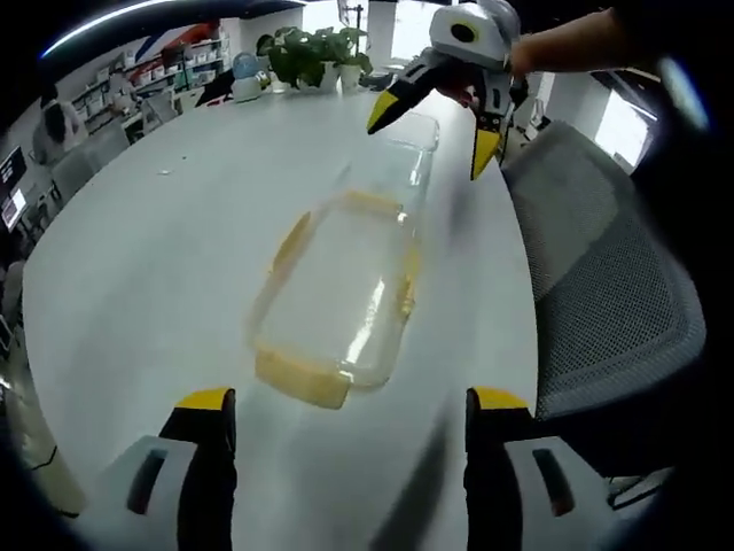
Prompt: in the picture how much farther away the point at (166, 273) is than the point at (247, 424)
Answer in m.
Response: I'd say 0.06 metres.

Prompt: Ranking the point at (180, 307) and the point at (393, 153) by distance from the camera, which comes out farther?
Response: The farther one is the point at (393, 153).

Prompt: Quick one: depth of the point at (328, 230), in m?
Response: It's roughly 0.23 metres from the lens.

Prompt: Quick one: depth of the point at (346, 219), in m?
Response: It's 0.24 metres away.

Prompt: Less than 0.42 metres between the lens and the point at (259, 200)? Reply YES or NO.
Response: YES

